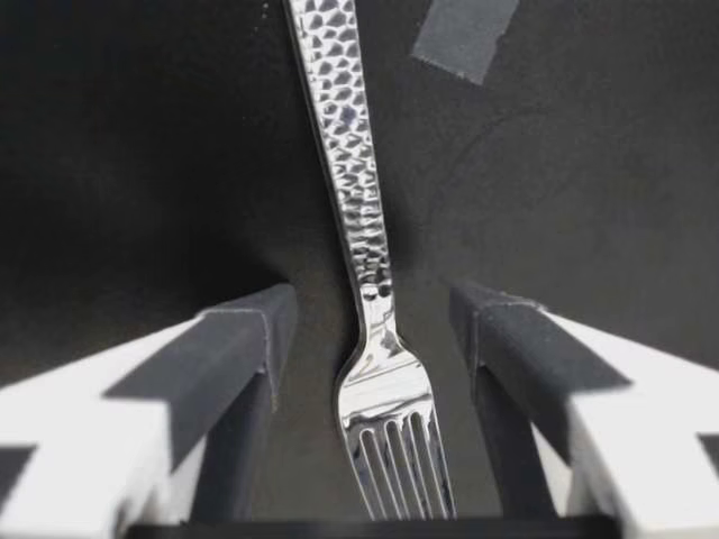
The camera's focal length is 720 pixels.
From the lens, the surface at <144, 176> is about 13 cm away.
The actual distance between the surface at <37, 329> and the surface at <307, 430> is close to 7 cm.
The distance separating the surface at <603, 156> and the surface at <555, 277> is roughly 3 cm.
